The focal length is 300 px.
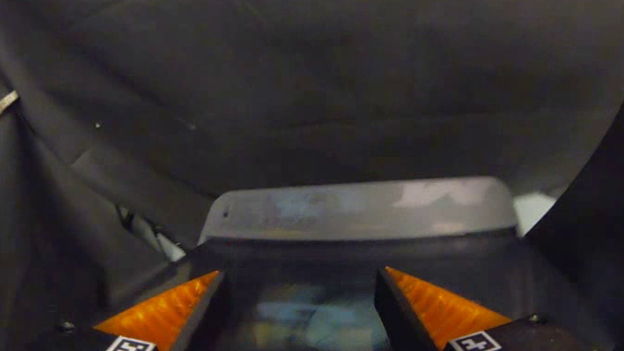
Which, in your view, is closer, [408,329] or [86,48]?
[408,329]

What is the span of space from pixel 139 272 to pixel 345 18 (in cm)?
106.2

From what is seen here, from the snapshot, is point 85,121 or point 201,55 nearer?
point 201,55

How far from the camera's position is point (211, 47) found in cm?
41.0

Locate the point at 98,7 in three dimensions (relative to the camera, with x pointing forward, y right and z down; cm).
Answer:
(32.7, -35.2, -30.8)

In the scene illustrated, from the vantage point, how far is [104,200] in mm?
751

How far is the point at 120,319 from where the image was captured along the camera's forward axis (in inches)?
3.41

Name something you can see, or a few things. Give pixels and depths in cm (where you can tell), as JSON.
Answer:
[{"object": "washing machine", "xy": [353, 211]}, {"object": "square black-and-white fiducial marker", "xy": [129, 350], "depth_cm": 6.3}]

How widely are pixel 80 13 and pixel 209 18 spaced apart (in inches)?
10.05

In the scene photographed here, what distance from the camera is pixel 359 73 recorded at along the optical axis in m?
0.44

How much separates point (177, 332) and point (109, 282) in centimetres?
95.8

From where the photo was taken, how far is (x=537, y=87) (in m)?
0.43

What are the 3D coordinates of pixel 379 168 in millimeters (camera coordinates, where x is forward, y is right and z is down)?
(665, 152, -17)

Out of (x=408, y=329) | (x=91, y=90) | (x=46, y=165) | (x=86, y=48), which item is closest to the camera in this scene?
(x=408, y=329)

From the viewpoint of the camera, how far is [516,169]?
2.150 ft

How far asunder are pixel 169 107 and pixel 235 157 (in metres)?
0.20

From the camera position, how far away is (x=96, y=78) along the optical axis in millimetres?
454

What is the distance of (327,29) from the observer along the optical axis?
38.3cm
